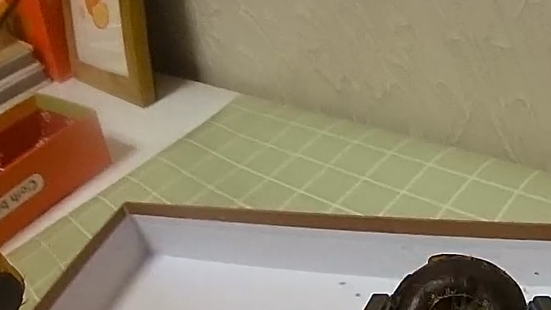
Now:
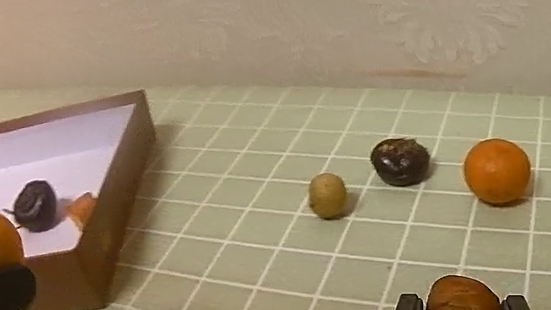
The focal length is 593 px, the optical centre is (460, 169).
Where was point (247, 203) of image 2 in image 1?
out of view
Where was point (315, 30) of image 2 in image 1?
out of view
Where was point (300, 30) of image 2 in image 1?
out of view
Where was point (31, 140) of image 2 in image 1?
[394, 253]
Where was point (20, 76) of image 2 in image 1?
[330, 98]
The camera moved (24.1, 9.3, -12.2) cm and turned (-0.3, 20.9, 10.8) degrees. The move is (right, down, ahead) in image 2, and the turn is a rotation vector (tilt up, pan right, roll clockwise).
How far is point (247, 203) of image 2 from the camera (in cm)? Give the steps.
Match in image 1: out of view, so can't triangulate
Estimated depth: about 39.4 cm
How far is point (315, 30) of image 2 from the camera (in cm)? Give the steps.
Match in image 1: out of view, so can't triangulate
Estimated depth: about 53.0 cm
